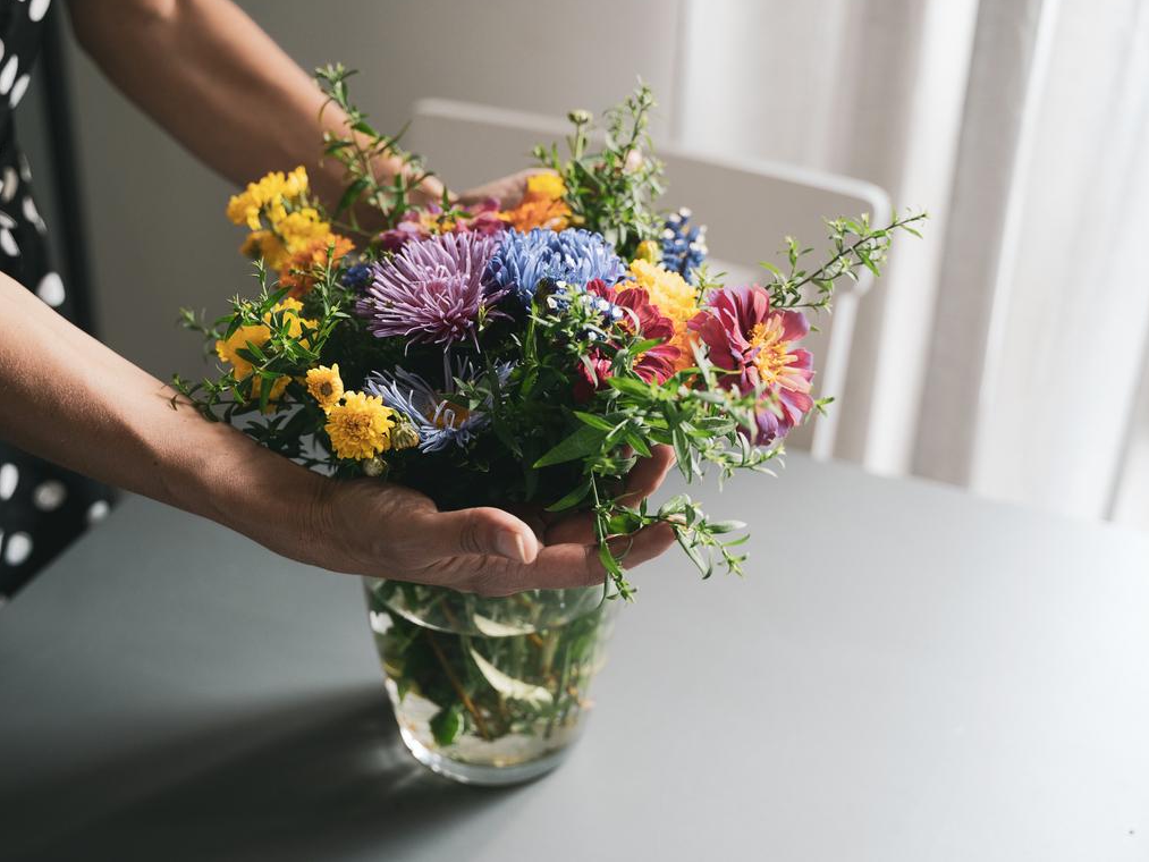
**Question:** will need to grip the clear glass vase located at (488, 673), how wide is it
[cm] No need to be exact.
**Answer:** Just about 9 cm.

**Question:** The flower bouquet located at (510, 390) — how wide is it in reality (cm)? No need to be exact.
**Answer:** Approximately 25 cm.

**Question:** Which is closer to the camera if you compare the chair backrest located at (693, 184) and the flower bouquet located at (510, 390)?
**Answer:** Should be the flower bouquet.

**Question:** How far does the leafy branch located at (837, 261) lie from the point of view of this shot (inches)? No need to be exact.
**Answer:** The camera is 31 in from the leafy branch located at (837, 261).

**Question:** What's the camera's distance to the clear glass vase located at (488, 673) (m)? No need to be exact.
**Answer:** Approximately 0.85 m.

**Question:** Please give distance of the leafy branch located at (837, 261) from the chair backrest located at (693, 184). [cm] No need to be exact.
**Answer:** The distance is about 47 cm.

